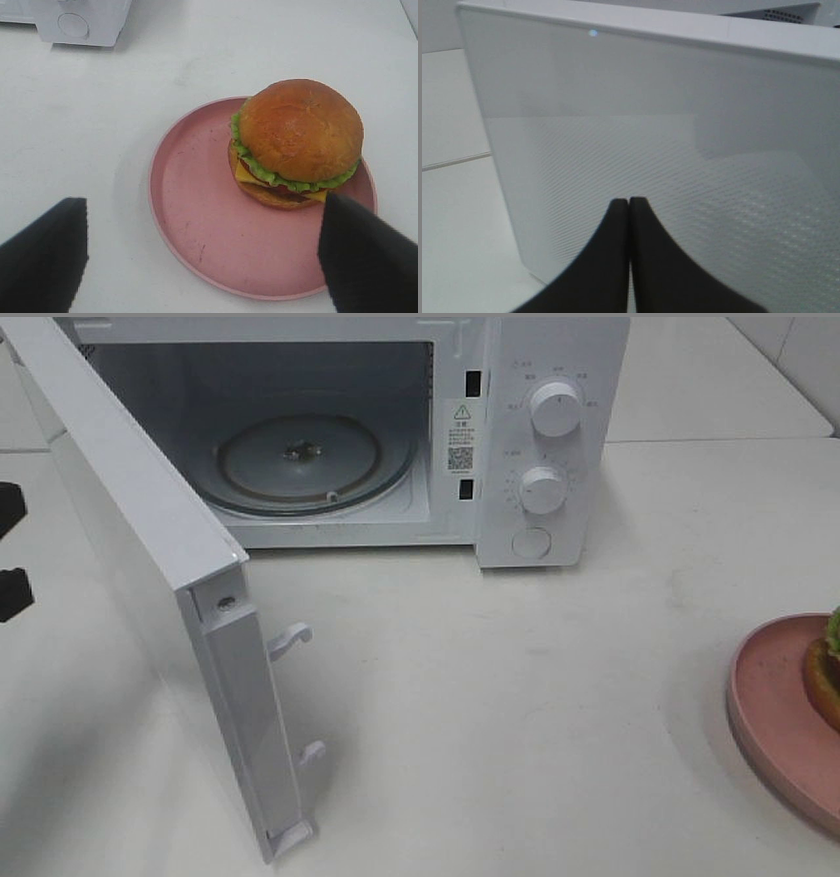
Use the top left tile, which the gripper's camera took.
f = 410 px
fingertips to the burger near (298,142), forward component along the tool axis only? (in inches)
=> 7.8 inches
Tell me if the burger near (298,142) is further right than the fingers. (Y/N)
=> Y
